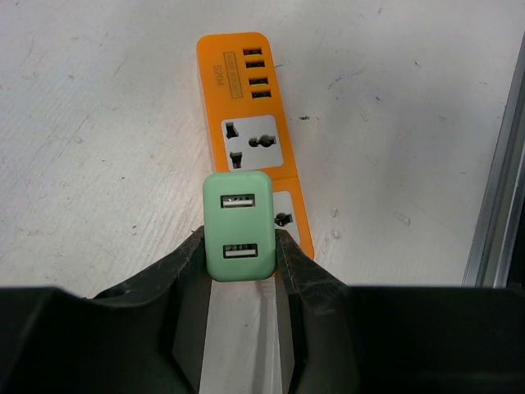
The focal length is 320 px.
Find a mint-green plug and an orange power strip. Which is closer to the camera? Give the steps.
Mint-green plug: pixel (238, 226), depth ≈ 11.6 cm
Orange power strip: pixel (250, 139), depth ≈ 20.0 cm
Comparison: 11.6 < 20.0
Closer to the camera: mint-green plug
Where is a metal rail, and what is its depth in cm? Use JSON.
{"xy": [500, 189], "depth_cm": 25.3}
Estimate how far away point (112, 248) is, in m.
0.202
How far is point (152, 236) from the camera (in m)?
0.207
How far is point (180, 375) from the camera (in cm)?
9.2
